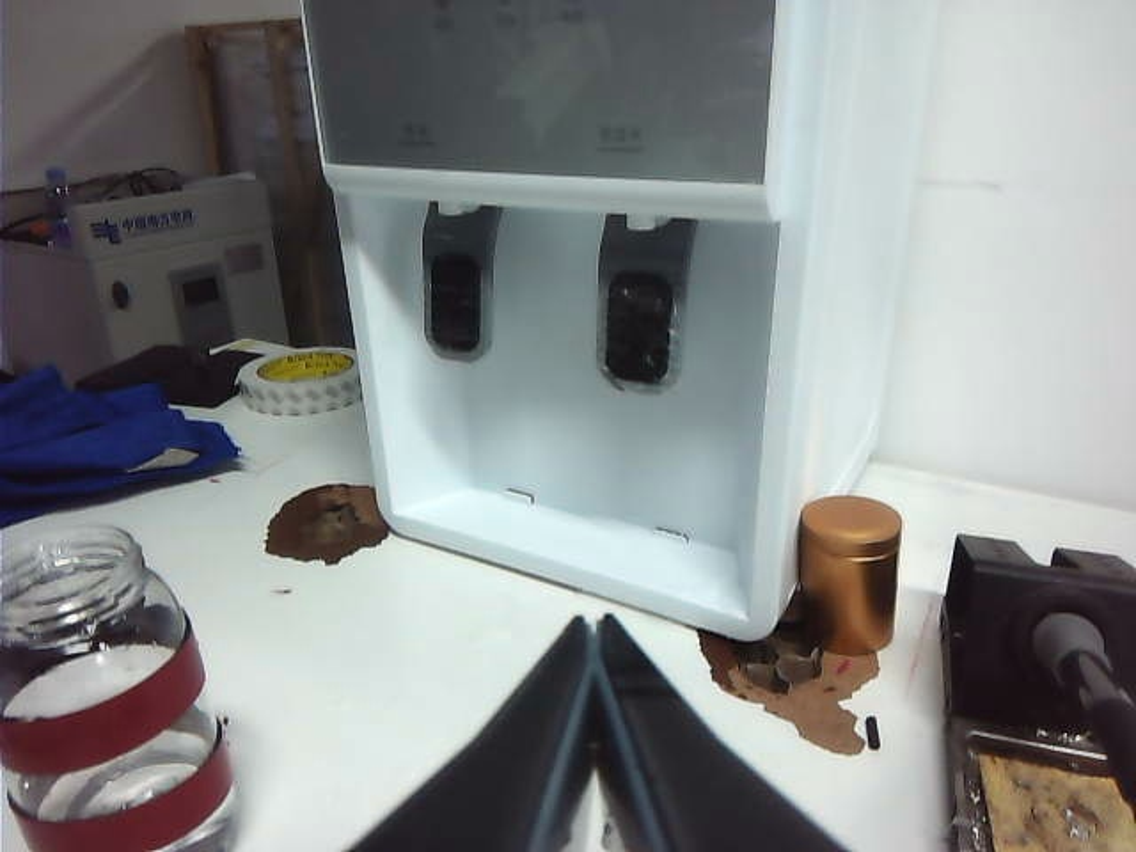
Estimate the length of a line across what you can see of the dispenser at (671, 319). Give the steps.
True size ≈ 32.0 cm
Opposite edges: (354, 319), (890, 319)
Size in pixels = 890 − 354 = 536 px
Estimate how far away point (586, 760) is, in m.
0.08
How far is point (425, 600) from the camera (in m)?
0.43
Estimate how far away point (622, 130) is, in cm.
31.3
